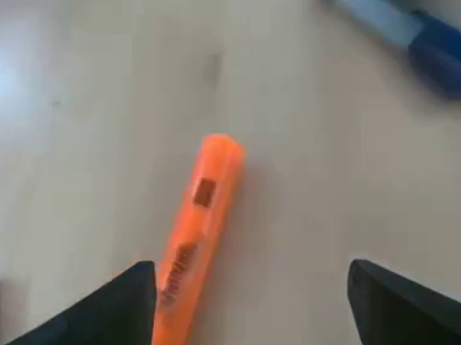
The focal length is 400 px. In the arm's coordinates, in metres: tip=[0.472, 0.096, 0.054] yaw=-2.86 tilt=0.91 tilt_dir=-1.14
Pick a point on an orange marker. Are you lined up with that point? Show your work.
Orange marker: at (186, 274)
Going straight down, the gripper lands at: (258, 325)
Error right in the picture ≈ -0.024 m
Error up in the picture ≈ 0.016 m
Picture right, in the arm's axes = (cos(yaw), sin(yaw)) = (cos(-2.86), sin(-2.86)) = (-0.961, -0.278)
Picture up, in the arm's axes = (-sin(yaw), cos(yaw)) = (0.278, -0.961)
Move = error right × picture right + error up × picture up = -0.024 × (-0.961, -0.278) + 0.016 × (0.278, -0.961) = (0.028, -0.009) m
Target = tip + move = (0.472, 0.096) + (0.028, -0.009) = (0.500, 0.087) m
Length of the move = √(0.028² + (-0.009)²) = 0.029 m
Lined up (within 0.02 m)? 0.029 ≥ 0.02, so no
